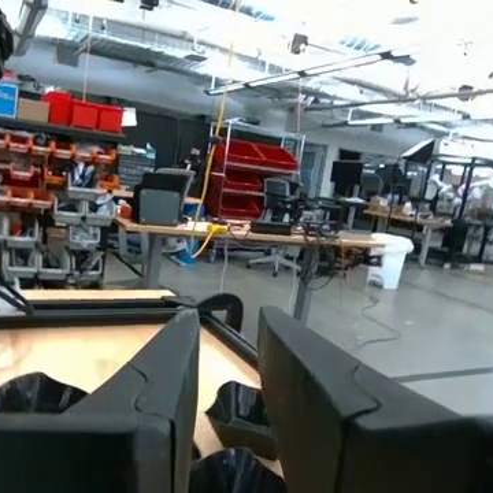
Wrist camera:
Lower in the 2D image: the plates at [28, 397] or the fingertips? the plates at [28, 397]
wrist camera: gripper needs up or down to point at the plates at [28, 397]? down
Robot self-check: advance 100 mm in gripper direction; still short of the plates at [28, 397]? yes
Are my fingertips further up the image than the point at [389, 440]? yes
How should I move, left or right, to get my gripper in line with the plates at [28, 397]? left
